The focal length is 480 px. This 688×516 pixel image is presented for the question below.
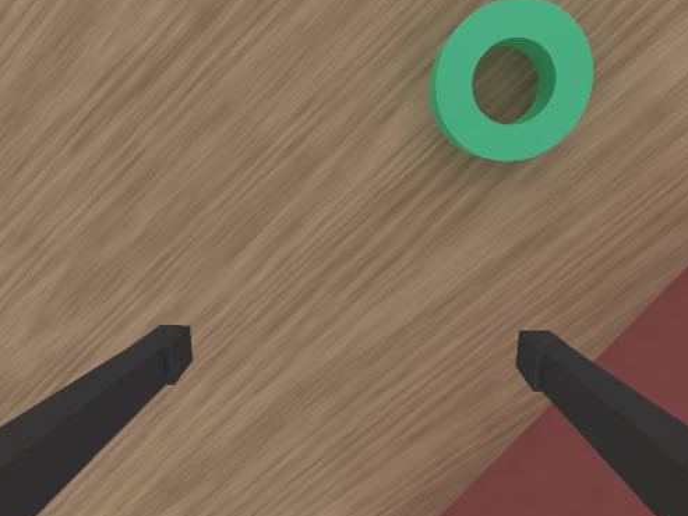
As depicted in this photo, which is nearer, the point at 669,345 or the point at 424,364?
the point at 669,345

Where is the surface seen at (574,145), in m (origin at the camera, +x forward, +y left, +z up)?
(0.208, -0.100, 0.049)

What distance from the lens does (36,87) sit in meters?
0.210

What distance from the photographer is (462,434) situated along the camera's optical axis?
246 millimetres

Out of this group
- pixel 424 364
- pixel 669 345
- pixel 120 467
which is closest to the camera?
pixel 669 345

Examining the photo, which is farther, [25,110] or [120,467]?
[120,467]

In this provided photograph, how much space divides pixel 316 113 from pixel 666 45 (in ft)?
0.484

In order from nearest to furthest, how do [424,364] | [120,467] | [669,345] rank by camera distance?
[669,345]
[424,364]
[120,467]

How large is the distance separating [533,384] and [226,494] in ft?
0.648

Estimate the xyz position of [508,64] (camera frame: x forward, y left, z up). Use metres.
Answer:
(0.200, -0.069, 0.081)

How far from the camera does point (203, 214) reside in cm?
22.2

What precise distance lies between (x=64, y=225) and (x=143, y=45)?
0.091 metres

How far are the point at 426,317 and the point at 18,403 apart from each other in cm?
21.7

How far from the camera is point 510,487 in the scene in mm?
228

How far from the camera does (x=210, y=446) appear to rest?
0.254 metres

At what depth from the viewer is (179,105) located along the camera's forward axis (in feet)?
0.688

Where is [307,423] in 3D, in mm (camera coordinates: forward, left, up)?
(248, 19, -86)

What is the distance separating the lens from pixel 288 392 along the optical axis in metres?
0.244

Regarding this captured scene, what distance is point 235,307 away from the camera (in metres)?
0.233

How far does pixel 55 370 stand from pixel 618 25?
0.306m

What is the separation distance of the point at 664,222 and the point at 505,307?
7.9 centimetres

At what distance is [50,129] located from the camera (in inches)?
8.45
